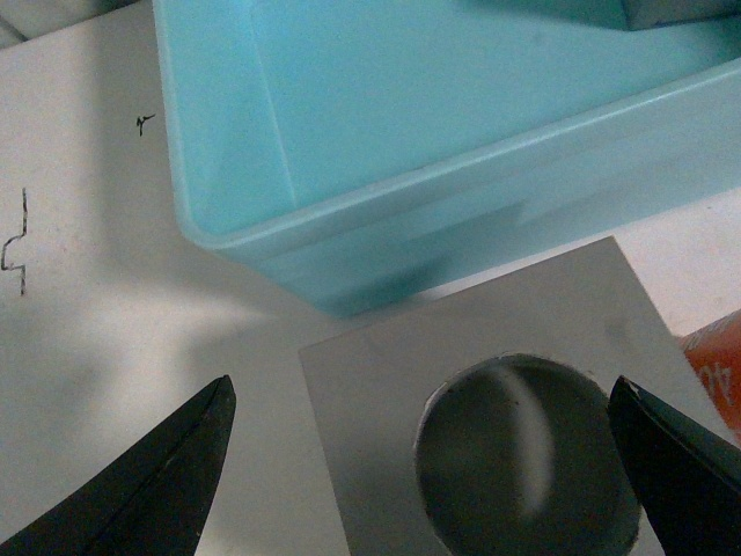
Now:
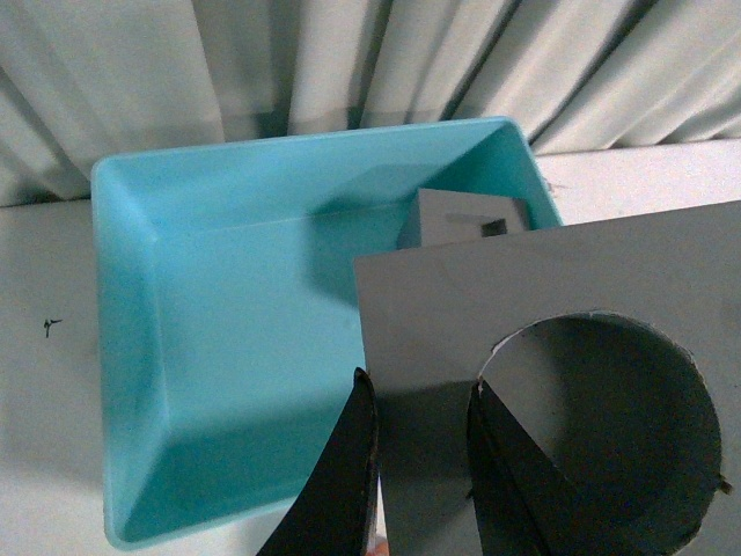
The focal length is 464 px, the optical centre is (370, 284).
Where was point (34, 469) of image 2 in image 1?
[139, 280]
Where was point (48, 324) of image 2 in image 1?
[140, 122]
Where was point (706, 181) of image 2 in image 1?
out of view
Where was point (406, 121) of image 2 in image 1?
out of view
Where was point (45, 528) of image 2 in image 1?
[157, 347]
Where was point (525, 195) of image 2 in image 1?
out of view
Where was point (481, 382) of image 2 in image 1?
on the gripper
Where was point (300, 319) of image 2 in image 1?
[464, 51]
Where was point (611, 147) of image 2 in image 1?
out of view
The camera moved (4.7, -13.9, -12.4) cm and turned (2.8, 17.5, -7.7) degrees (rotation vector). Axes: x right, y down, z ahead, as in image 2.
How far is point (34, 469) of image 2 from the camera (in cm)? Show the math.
Match in image 1: (139, 280)
Lens distortion: small
Without the rotation = (139, 280) rotated by (-2.8, -17.5, 7.7) degrees = (-75, 255)
Parallax in y = 255 - 469 = -214 px
Pixels from centre = 255 - 284 = -29 px
Depth = (focal length · move down - pixels from centre · move ahead) / parallax = (464 · (-13.9) - (-29) · (-12.4)) / (-214) = (-6449.6 - 359.6) / (-214) = -6809.2 / (-214) = 31.8 cm
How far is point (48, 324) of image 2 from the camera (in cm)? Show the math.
Match in image 1: (140, 122)
Lens distortion: small
Without the rotation = (140, 122) rotated by (-2.8, -17.5, 7.7) degrees = (-37, 68)
Parallax in y = 68 - 324 = -256 px
Pixels from centre = 68 - 284 = -216 px
Depth = (focal length · move down - pixels from centre · move ahead) / parallax = (464 · (-13.9) - (-216) · (-12.4)) / (-256) = (-6449.6 - 2678.4) / (-256) = -9128 / (-256) = 35.7 cm
